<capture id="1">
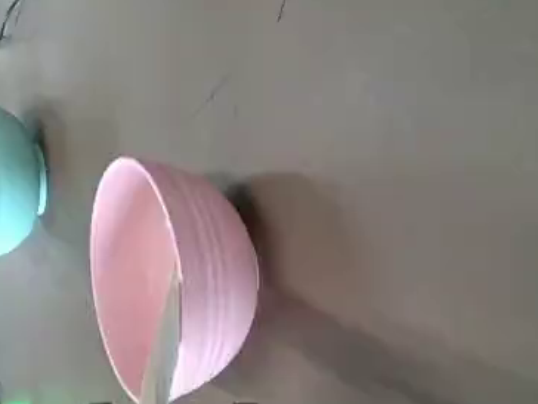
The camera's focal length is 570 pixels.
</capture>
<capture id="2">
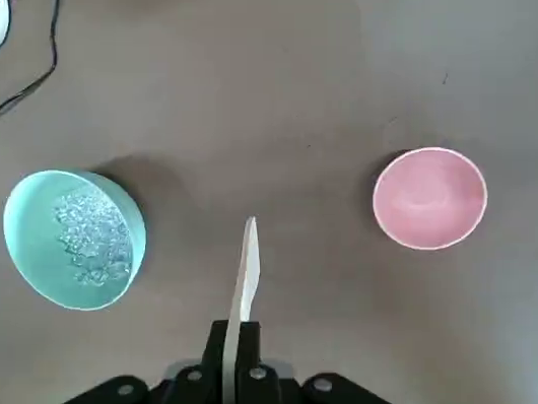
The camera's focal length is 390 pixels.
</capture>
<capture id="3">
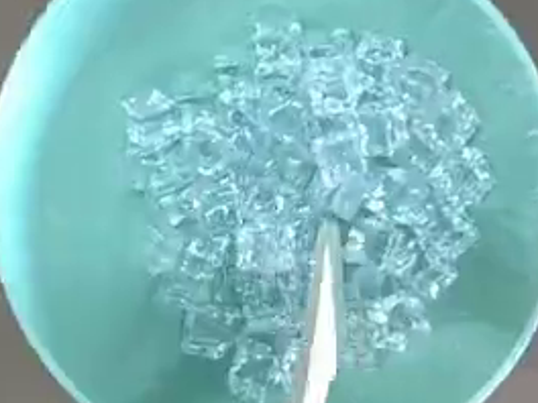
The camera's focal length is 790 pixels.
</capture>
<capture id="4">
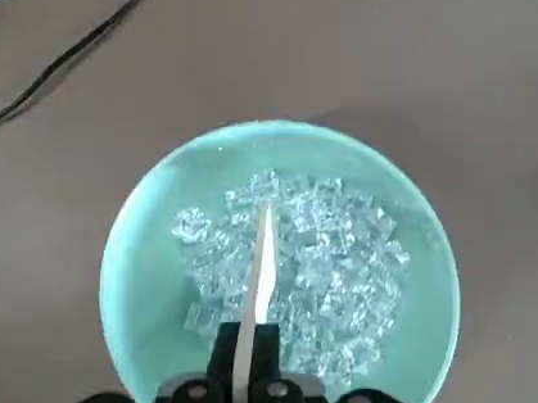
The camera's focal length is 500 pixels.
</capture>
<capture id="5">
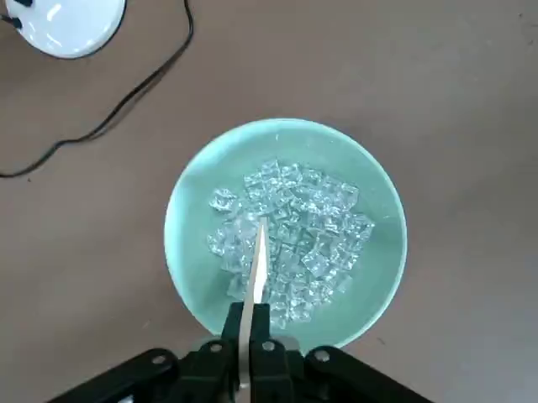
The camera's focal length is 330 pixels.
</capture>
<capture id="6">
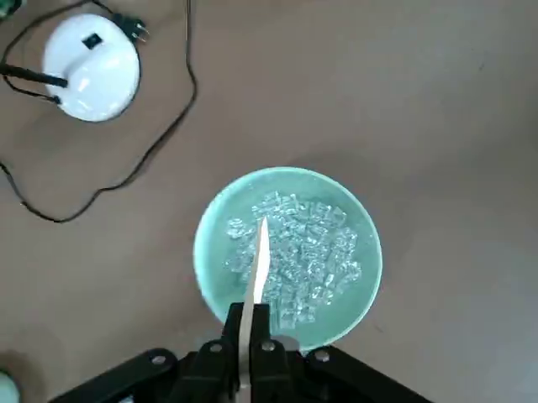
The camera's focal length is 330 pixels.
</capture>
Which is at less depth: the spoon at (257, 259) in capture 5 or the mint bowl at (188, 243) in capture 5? The spoon
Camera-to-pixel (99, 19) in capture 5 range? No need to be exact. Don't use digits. Thirty-five centimetres
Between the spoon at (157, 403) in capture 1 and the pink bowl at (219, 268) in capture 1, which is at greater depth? The pink bowl
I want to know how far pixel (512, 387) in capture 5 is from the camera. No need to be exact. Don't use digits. Thirty-five centimetres
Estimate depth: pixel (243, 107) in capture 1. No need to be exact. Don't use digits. Twenty-eight centimetres
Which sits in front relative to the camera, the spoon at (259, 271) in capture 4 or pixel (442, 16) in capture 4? The spoon at (259, 271) in capture 4
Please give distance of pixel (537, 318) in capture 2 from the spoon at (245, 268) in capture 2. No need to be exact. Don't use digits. Forty-nine centimetres
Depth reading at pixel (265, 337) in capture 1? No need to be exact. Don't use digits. Twenty-eight centimetres
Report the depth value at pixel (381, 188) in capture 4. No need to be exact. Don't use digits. Twenty-eight centimetres
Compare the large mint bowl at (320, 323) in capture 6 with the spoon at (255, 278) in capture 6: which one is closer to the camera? The spoon
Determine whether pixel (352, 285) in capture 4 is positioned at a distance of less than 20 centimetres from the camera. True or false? False
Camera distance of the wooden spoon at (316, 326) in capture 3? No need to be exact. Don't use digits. Twenty-one centimetres
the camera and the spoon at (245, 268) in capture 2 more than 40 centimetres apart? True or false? False
